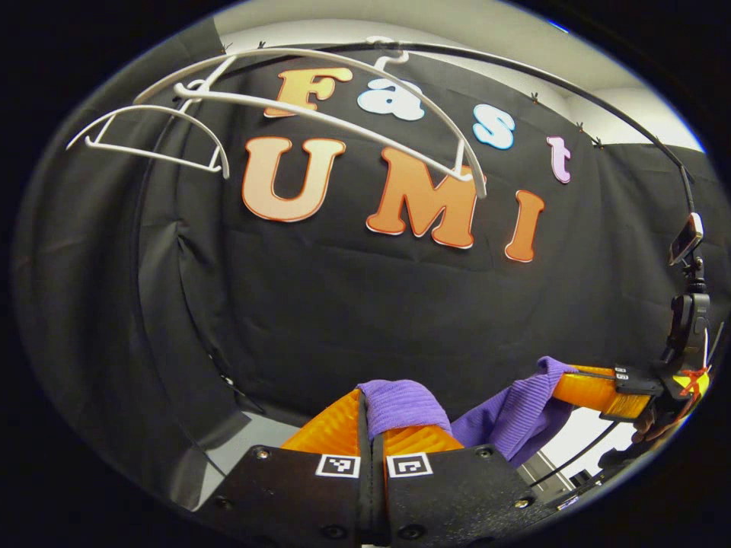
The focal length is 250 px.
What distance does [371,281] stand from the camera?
30.14 inches

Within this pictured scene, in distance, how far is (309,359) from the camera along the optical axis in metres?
0.847

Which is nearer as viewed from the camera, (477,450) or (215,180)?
(477,450)

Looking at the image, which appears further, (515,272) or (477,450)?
(515,272)

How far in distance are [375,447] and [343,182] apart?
2.391 ft

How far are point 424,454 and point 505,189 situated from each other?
2.939 ft

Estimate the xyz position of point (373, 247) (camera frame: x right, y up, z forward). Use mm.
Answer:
(24, 91, 735)

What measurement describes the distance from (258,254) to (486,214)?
78.0 cm

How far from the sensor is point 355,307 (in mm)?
790

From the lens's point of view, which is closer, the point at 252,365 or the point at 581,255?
the point at 581,255

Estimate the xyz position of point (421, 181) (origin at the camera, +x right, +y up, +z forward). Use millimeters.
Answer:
(170, 323, 685)

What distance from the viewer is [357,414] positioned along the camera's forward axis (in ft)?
0.355

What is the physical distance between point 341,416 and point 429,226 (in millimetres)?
697

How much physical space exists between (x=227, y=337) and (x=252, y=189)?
65.0 centimetres

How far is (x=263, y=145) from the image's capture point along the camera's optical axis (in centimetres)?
63.7

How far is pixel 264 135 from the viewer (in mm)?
623

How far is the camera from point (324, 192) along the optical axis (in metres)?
0.688

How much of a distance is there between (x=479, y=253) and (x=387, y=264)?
0.314 m

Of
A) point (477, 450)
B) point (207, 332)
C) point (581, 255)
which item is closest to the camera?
point (477, 450)

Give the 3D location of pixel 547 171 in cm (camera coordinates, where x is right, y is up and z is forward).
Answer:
(69.5, 45.3, 65.9)

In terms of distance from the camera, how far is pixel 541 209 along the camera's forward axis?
679 millimetres

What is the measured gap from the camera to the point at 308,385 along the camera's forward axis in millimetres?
879

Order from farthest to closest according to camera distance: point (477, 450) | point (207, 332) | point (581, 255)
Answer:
point (207, 332), point (581, 255), point (477, 450)
